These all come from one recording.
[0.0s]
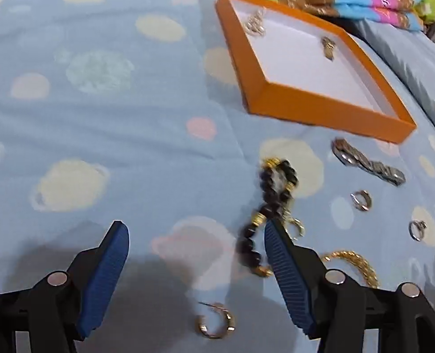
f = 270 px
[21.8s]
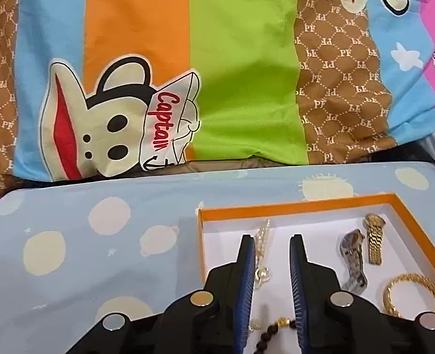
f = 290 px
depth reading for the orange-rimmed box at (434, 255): 21 centimetres
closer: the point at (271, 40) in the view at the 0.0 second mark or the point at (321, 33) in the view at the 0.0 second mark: the point at (271, 40) in the view at the 0.0 second mark
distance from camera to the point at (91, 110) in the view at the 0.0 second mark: 16 centimetres
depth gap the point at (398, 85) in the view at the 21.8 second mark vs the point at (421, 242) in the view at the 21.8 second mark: 14 centimetres
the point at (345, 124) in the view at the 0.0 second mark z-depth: 23 centimetres
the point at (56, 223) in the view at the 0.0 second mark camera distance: 12 centimetres
